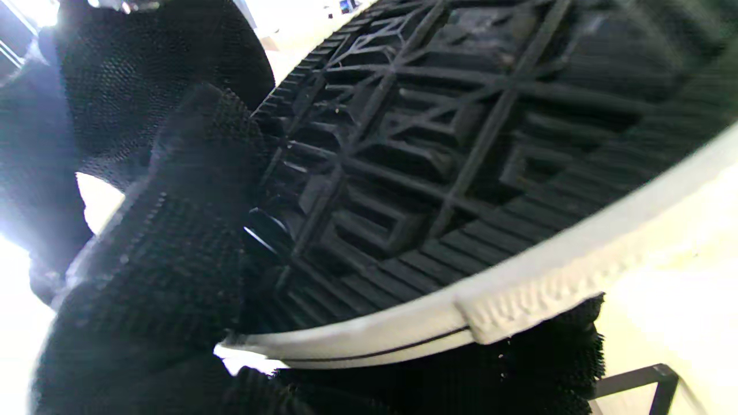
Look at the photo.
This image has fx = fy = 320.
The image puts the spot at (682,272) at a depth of 0.23m.
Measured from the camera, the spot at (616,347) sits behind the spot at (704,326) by 0.10m.
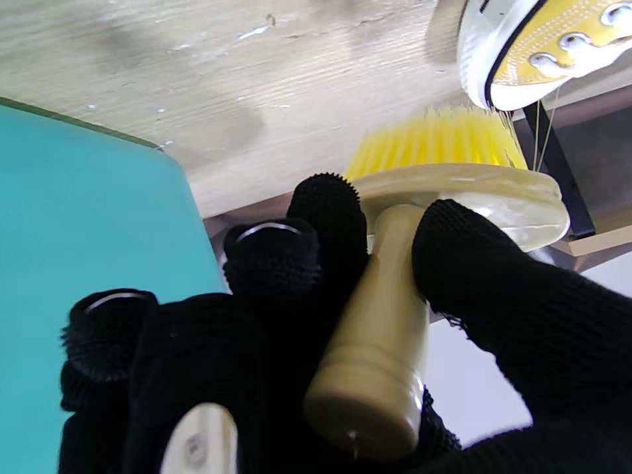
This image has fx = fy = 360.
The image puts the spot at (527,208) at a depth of 0.12m.
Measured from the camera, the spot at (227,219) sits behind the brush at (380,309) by 0.39m.
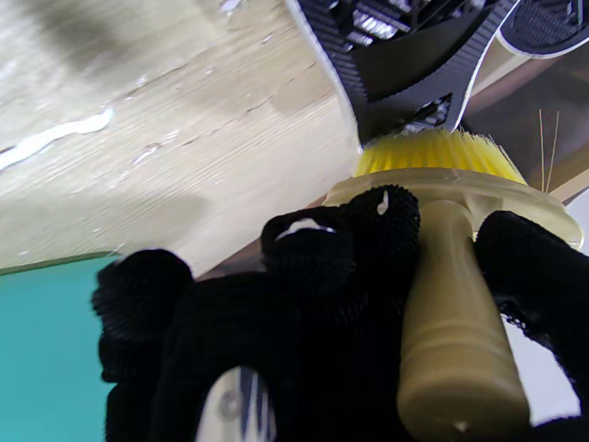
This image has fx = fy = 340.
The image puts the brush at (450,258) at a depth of 0.07m.
